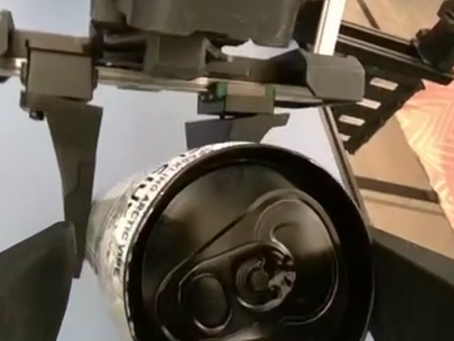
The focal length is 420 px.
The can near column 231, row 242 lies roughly 1.3 centimeters from the fingertips.
